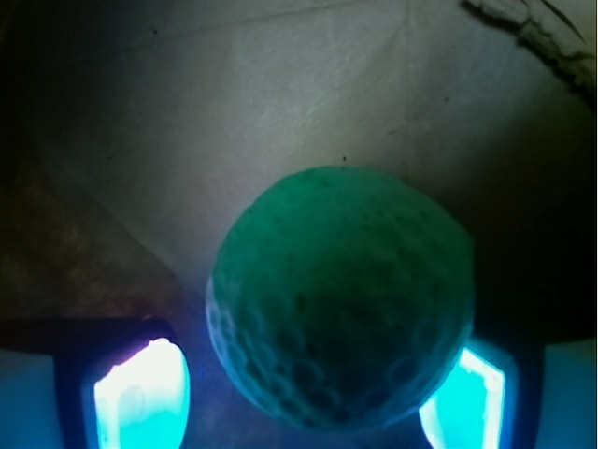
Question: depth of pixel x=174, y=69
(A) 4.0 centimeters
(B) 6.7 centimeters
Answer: B

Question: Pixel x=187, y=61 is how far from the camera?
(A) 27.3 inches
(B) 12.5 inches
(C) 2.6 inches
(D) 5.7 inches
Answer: C

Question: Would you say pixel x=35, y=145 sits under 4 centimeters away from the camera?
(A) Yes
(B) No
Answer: B

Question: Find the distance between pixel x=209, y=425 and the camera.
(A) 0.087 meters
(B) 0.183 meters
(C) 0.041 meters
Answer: A

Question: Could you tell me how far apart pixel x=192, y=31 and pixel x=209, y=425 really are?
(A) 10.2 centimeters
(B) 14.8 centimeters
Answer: A

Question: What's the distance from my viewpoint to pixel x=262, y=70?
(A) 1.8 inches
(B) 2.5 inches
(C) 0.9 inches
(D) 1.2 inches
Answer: B

